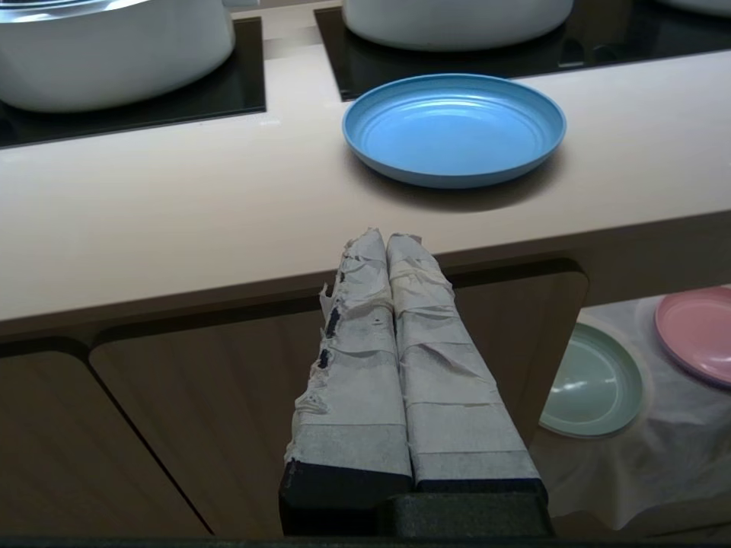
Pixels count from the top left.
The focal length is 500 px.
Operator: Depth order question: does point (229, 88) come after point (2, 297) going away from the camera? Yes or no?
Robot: Yes
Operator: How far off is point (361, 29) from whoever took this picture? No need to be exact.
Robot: 67 cm
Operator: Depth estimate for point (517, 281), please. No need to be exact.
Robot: 39 cm
